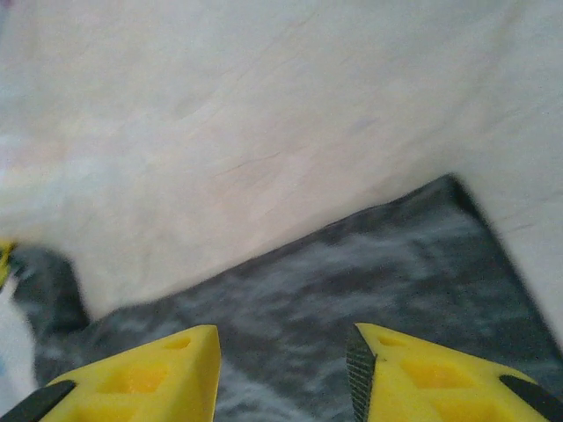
When point 373,386 and point 74,298 are compared by distance to the camera, the closer is point 373,386.
The real-world distance between point 373,386 and point 338,279 is approximately 12.9 cm.
When point 252,173 and point 173,262 are compared by distance to the camera, the closer is point 252,173.
Out of point 338,279 and point 153,270, closest to the camera is point 338,279.
The image puts point 273,293 at a depth of 22.6 cm.
The distance of point 273,293 from point 74,298 is about 27.7 cm.
Point 153,270 and point 252,173 are 14.3 cm apart.
